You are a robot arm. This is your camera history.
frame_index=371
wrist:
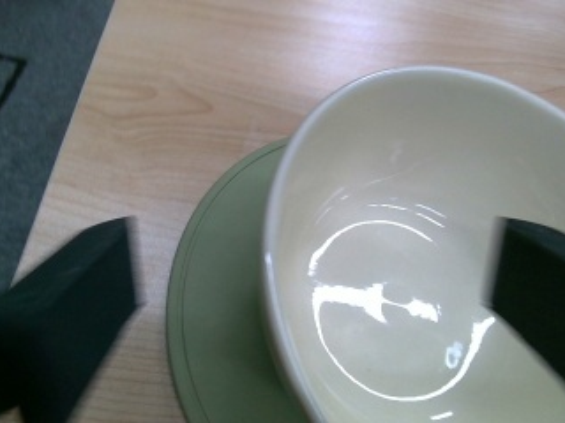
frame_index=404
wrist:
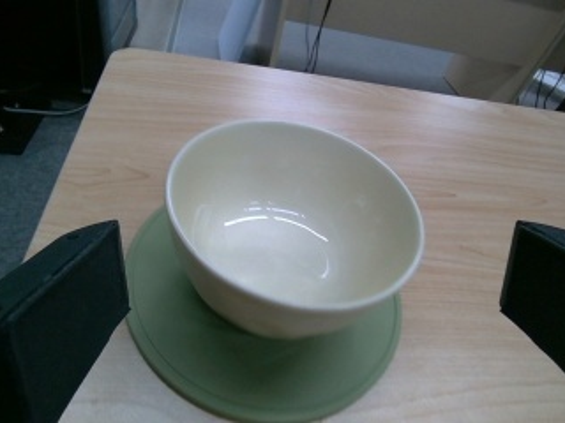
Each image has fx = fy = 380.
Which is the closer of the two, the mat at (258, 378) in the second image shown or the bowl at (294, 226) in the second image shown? the mat
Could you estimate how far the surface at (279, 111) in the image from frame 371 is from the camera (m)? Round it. 0.18 metres
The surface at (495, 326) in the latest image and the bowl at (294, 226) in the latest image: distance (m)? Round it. 0.14 metres
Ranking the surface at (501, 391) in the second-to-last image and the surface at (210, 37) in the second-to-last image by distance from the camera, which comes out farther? the surface at (210, 37) in the second-to-last image
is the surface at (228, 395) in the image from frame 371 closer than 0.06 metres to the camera no
